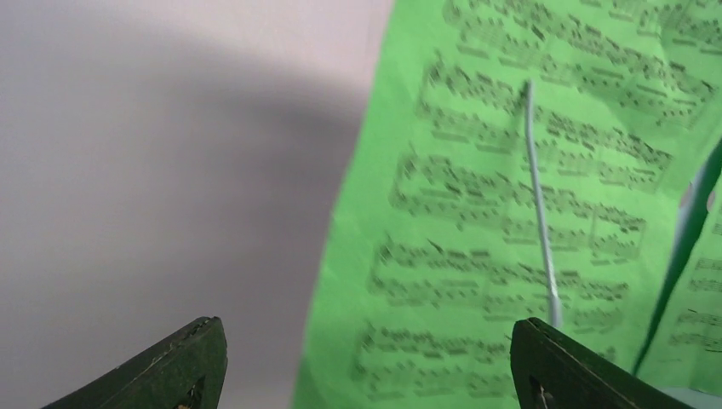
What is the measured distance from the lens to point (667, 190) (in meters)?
0.22

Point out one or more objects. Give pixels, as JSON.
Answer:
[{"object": "thin wire retainer", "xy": [540, 213]}]

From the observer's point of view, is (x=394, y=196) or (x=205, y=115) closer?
(x=394, y=196)

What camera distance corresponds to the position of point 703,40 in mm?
189

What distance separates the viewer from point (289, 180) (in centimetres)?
53.0

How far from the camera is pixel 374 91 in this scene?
0.15 metres

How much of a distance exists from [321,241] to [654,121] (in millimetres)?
469

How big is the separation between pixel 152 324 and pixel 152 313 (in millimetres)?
17

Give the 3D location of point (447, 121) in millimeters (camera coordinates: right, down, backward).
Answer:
(37, -36, -162)

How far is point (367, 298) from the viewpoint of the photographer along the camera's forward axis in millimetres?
165

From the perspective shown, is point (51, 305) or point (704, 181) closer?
point (704, 181)

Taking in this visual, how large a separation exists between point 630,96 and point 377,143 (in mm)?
142

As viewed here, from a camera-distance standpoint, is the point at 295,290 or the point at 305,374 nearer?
the point at 305,374

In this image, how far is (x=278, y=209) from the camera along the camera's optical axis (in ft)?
1.76

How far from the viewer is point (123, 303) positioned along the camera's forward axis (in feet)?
1.51

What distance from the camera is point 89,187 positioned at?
40.2 cm

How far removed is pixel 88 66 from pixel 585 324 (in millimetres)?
479

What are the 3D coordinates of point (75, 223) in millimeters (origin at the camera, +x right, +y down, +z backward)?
(-318, 22, -404)
